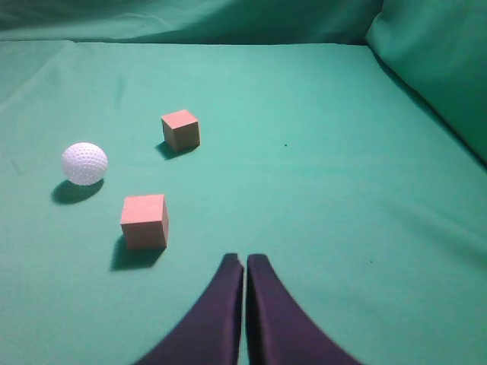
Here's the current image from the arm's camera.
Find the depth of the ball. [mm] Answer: 330 millimeters.
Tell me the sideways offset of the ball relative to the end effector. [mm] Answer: Left: 134 millimeters.
